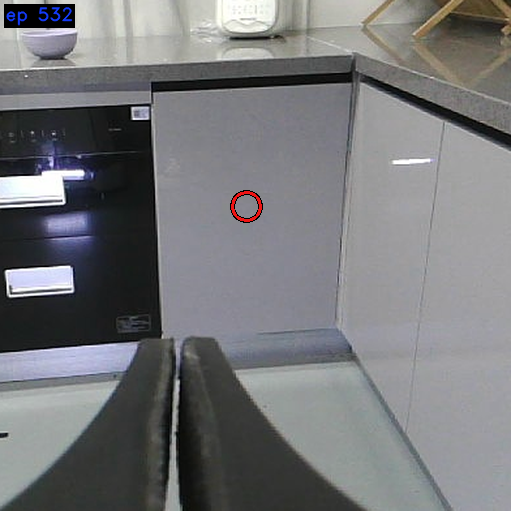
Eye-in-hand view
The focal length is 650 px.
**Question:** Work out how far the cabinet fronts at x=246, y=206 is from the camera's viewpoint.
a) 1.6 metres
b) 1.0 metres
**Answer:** a

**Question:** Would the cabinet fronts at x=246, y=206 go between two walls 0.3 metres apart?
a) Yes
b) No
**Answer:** b

